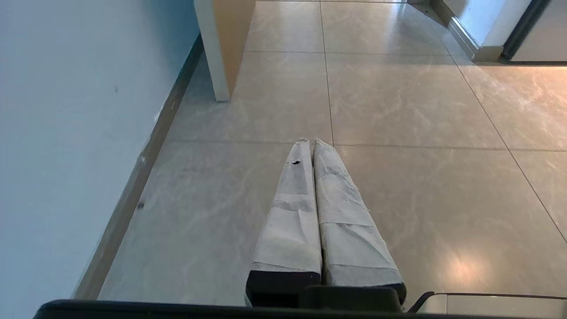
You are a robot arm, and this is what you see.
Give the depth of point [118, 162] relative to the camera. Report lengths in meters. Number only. 0.780
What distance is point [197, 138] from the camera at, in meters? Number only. 1.027
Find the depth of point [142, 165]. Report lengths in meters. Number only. 0.888
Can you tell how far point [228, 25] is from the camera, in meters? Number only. 1.080
